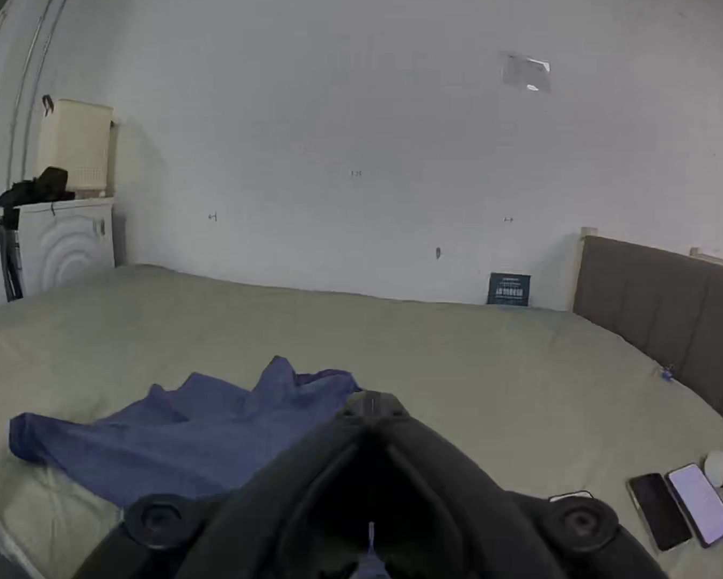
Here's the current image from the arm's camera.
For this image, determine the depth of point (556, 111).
92.6 cm
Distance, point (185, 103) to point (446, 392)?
155.2 cm
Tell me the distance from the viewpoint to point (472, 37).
89.0 cm
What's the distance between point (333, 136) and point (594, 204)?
112.0 cm
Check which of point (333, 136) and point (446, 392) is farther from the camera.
point (333, 136)
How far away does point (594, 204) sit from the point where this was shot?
99.4 cm
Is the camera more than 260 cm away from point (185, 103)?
no
